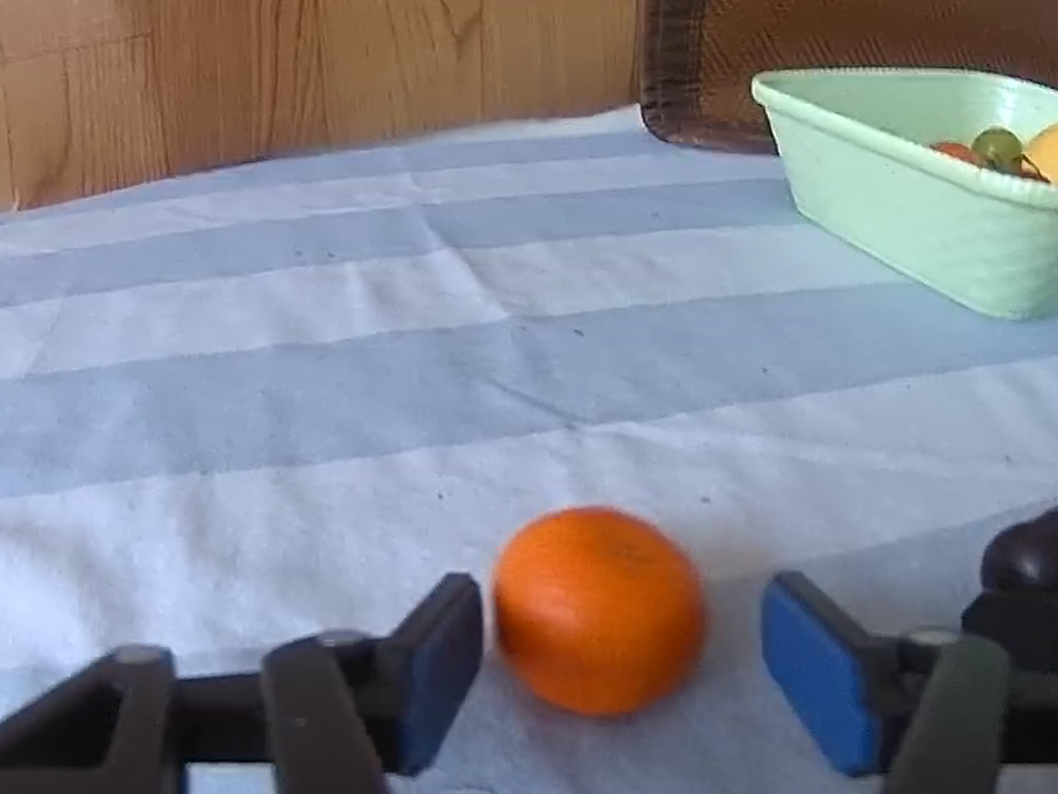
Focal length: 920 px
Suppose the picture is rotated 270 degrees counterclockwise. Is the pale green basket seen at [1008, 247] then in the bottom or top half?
Bottom.

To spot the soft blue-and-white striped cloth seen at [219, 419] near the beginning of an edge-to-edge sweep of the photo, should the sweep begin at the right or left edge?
Left.

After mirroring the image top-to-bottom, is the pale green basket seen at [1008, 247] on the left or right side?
Right.

